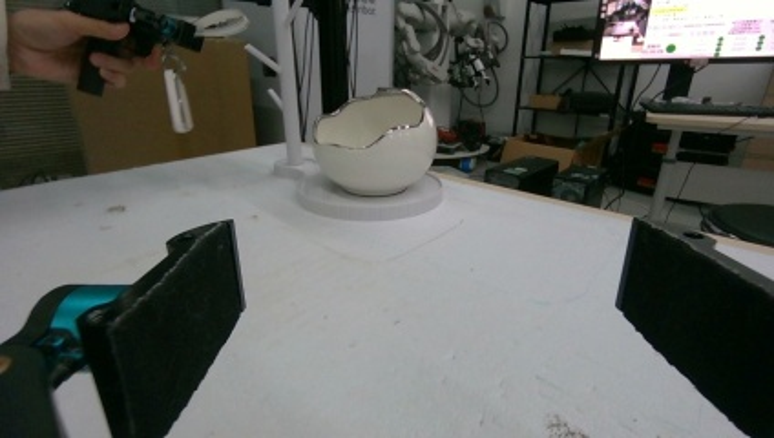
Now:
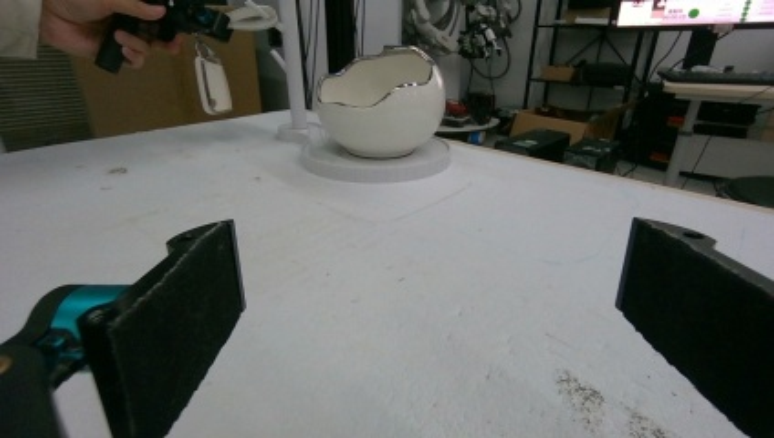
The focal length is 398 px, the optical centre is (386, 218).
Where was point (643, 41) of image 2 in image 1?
[625, 71]
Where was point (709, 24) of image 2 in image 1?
[685, 58]
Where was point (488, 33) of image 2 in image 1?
[477, 64]
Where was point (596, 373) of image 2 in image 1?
[584, 417]
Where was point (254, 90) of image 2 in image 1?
[249, 122]
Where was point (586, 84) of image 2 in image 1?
[573, 112]
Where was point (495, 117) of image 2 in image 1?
[486, 144]
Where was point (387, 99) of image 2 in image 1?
[381, 141]
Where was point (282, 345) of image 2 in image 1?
[282, 393]
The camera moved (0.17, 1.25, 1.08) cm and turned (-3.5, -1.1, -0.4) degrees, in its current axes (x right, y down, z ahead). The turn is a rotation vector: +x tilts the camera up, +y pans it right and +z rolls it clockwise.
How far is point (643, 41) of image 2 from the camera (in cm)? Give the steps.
Same point in image 1: (625, 71)
Lens distortion: small
With the camera's turn undone = (625, 71) rotated by (3.5, 1.1, 0.4) degrees = (643, 42)
Disparity in y = 42 - 41 = 1 px, too small to triangulate
Depth ≈ 257.3 cm
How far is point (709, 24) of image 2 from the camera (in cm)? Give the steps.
Same point in image 1: (685, 58)
Lens distortion: small
With the camera's turn undone = (685, 58) rotated by (3.5, 1.1, 0.4) degrees = (707, 29)
Disparity in y = 29 - 24 = 5 px, too small to triangulate
Depth ≈ 130.2 cm
